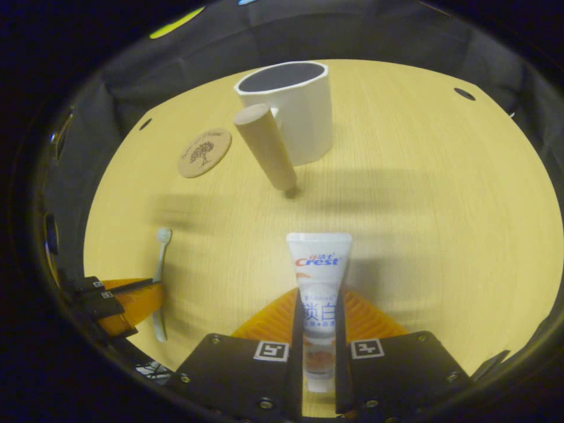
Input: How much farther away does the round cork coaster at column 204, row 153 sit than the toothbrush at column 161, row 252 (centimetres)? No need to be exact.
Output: about 3cm
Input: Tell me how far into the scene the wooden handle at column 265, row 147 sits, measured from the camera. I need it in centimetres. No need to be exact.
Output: about 11cm
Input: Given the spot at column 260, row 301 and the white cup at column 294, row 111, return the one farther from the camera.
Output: the spot at column 260, row 301
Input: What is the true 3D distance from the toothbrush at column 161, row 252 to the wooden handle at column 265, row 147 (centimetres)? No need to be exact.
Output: about 18cm
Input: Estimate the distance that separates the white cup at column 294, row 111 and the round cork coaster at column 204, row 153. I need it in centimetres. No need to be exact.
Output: about 15cm
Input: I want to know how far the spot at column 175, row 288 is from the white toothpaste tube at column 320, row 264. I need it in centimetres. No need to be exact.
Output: about 16cm
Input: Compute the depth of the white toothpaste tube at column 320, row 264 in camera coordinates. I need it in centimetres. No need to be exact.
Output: about 13cm
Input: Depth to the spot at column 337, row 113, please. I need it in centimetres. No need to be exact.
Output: about 19cm
